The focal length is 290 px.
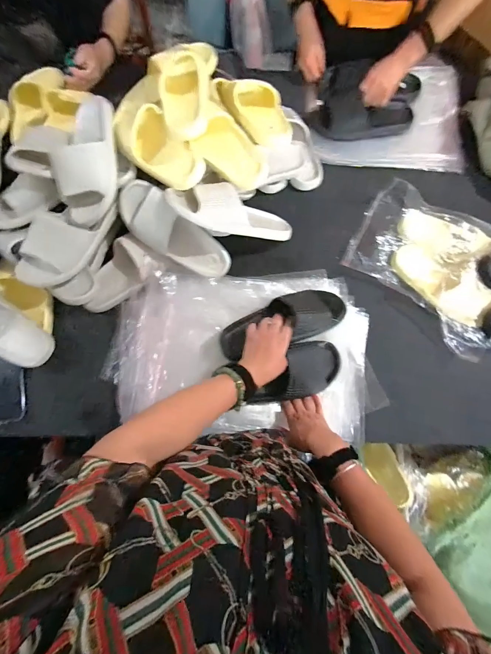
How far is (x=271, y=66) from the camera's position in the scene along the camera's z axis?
1.22 meters

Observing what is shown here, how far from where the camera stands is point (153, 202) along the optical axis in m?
0.60

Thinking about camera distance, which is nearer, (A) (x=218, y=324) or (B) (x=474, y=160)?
(A) (x=218, y=324)

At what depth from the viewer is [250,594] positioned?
0.652 feet

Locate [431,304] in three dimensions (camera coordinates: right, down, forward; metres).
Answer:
(0.414, -0.051, 0.649)

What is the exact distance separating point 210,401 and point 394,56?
929 mm

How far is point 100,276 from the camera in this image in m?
0.65

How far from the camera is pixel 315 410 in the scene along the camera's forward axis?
1.979 feet

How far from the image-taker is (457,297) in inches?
24.86

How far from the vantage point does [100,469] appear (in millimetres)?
274

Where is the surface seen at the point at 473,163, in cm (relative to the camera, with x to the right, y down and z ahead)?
(57.8, -41.4, 73.7)

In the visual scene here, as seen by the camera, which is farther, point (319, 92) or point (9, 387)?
point (319, 92)

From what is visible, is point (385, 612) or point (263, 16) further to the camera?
point (263, 16)

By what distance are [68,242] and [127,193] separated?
157 millimetres

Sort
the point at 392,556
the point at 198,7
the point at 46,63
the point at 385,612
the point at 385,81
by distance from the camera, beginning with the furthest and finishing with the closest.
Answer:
the point at 198,7 > the point at 46,63 > the point at 385,81 > the point at 392,556 > the point at 385,612

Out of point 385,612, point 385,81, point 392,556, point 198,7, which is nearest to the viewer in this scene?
point 385,612

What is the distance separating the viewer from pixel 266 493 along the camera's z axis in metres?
0.28

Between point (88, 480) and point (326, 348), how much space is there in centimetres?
47.4

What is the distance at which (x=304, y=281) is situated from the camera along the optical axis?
0.66 m

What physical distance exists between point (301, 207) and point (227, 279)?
0.30m

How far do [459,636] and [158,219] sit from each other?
717 millimetres

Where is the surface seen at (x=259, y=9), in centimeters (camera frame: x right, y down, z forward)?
(5.3, -118.4, 108.4)

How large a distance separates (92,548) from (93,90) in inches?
40.72
